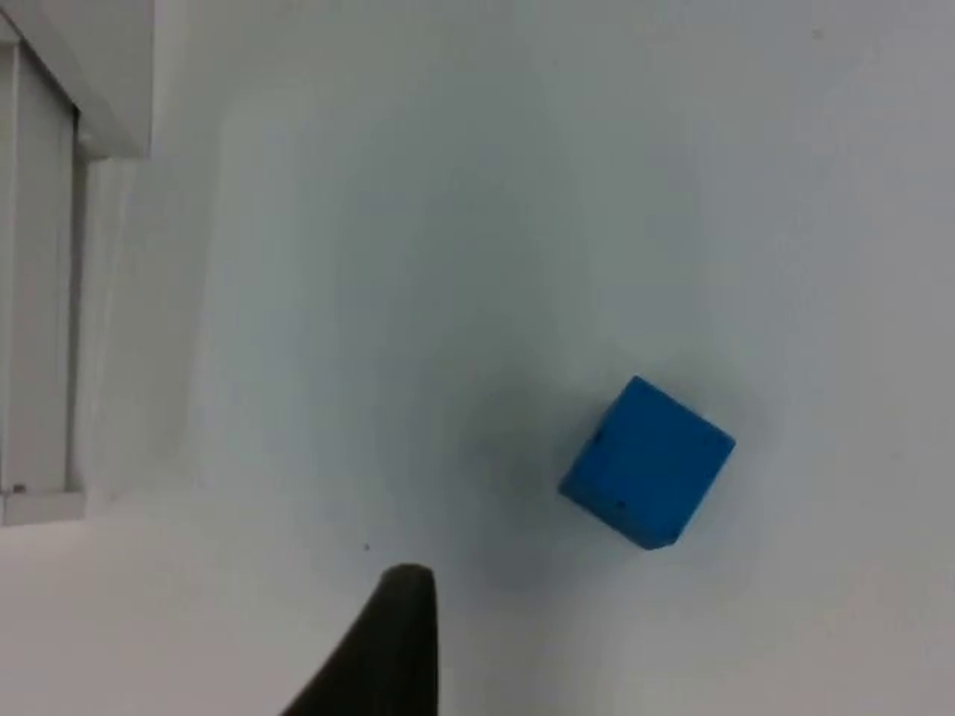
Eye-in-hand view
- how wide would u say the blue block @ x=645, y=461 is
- Approx. 4.8 cm
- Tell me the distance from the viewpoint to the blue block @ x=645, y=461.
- Approx. 35.5 cm
